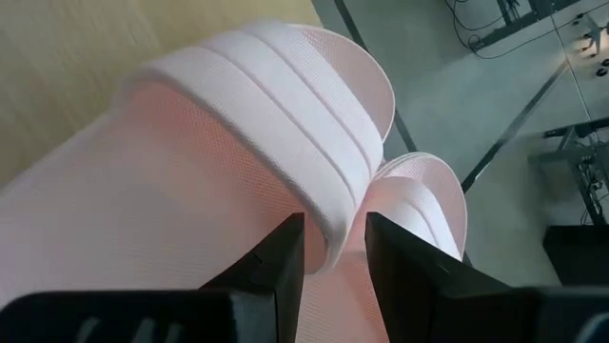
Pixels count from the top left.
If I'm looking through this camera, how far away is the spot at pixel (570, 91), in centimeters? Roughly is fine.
386 centimeters

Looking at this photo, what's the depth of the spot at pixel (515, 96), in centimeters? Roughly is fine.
303 centimeters

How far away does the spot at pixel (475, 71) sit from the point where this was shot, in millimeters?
2676 millimeters

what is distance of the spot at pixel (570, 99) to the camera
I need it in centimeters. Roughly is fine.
384 centimeters

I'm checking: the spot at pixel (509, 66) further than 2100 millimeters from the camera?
yes

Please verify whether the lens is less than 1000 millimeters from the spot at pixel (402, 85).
no

